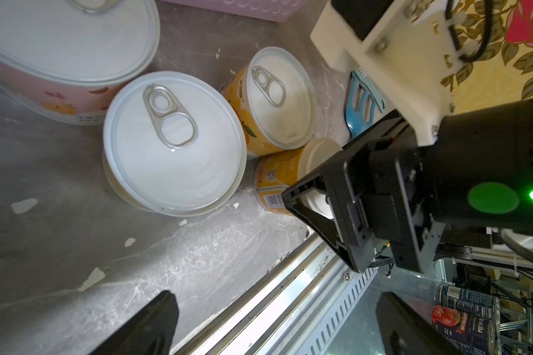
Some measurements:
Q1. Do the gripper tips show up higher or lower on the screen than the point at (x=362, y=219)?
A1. lower

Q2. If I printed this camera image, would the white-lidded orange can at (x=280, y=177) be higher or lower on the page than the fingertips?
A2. higher

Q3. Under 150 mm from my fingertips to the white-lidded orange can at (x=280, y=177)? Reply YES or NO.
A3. YES

